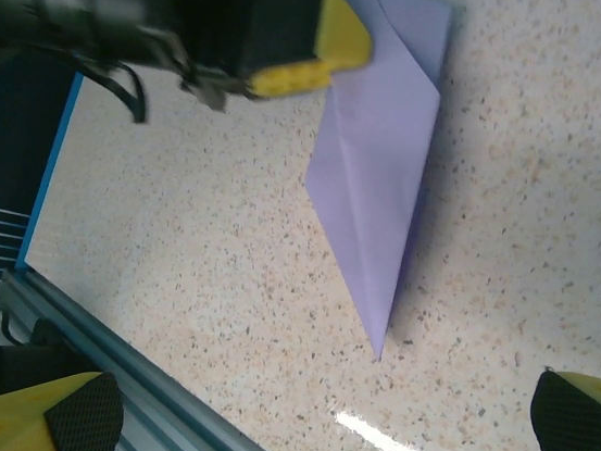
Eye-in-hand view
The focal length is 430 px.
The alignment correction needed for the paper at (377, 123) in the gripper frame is 3 centimeters right and 3 centimeters up.
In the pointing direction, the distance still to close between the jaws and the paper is 16 centimeters.
